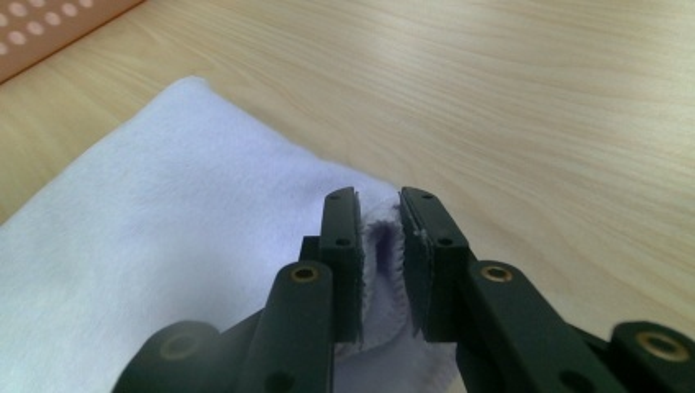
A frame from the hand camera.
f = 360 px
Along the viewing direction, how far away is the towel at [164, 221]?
16.9 cm.

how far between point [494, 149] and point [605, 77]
8.0 cm.

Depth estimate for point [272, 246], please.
15.2 cm.

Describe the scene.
A black two-fingered gripper pinches the edge of a pale bluish-white cloth lying on a light wood-grain surface. Part of an orange-brown object with rows of light round dots shows in the top left corner.

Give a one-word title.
Grasp

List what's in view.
Gripper, cloth, wood-grain surface, dotted orange-brown object

